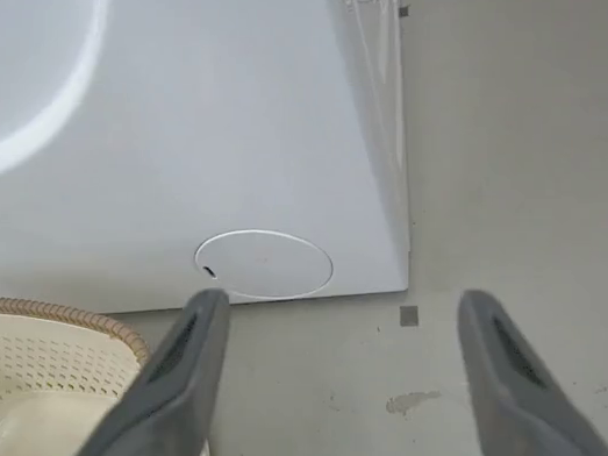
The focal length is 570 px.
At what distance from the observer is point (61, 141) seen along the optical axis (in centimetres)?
36.3

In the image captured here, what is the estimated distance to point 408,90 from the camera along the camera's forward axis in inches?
27.37

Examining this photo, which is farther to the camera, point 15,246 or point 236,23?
point 15,246

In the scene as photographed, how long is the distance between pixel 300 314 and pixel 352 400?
4.05 inches

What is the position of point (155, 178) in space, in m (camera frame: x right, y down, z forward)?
(-0.100, -0.033, 0.388)

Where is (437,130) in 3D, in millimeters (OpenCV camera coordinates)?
(149, -108, 642)

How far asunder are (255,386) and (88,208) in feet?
0.712

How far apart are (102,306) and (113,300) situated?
0.023 meters

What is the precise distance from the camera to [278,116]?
0.334 meters

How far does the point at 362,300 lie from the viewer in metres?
0.538

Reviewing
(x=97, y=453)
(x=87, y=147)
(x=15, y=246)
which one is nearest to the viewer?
(x=97, y=453)

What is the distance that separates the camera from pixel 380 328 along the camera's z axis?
20.36 inches

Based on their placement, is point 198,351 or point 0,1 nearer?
point 198,351

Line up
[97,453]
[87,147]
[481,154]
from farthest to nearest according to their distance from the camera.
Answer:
[481,154] → [87,147] → [97,453]

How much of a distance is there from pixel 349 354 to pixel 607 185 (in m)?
0.296

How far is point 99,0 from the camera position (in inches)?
11.23

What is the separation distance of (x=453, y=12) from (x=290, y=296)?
465mm

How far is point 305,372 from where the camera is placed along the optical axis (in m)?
0.512

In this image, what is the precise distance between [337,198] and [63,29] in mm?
190

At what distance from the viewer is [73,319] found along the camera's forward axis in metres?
0.413

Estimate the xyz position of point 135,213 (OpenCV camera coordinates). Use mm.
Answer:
(-123, -10, 421)

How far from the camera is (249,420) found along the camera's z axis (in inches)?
19.63

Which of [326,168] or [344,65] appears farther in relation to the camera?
[326,168]
